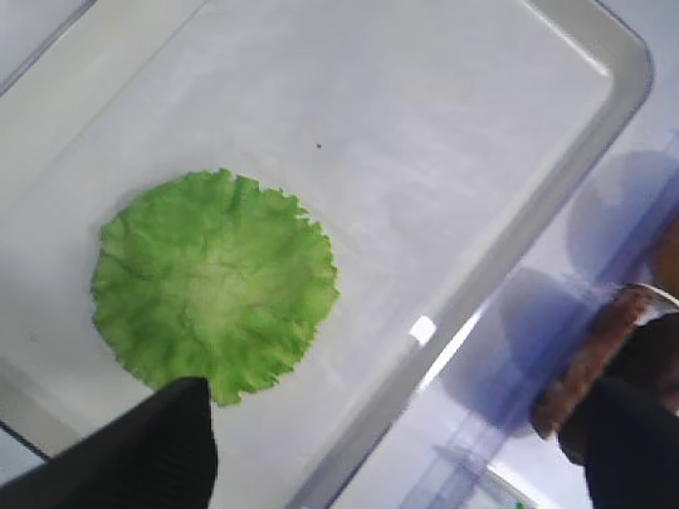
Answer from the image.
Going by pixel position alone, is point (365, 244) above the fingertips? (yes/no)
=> Yes
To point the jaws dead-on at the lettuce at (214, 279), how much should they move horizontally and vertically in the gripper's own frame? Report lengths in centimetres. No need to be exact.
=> Left: 9 cm and down: 4 cm
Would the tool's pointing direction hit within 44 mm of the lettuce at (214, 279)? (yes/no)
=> No
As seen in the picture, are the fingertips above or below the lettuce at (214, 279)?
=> Below
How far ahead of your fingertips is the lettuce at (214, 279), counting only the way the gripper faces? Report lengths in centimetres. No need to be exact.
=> ~18 cm
